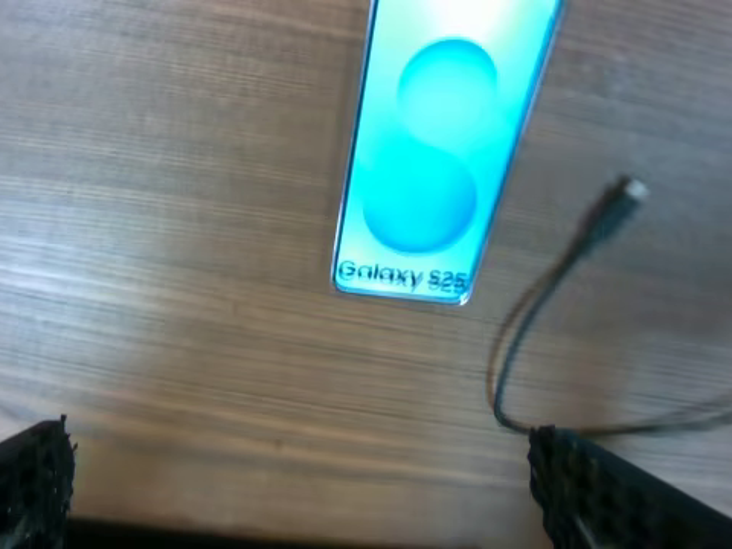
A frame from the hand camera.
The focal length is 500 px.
Figure out whether the phone at column 455, row 51 lies left or right of the hand.
Answer:
The answer is right.
how far up or down should you move the gripper, in its own frame, to line up on the phone at column 455, row 51? A rough figure will do.
Answer:
Approximately 3 in up.
Please estimate how far the phone at column 455, row 51 lies ahead of the gripper tips along its pointing axis. A rough figure will do.
Answer:
6 in in the pointing direction.
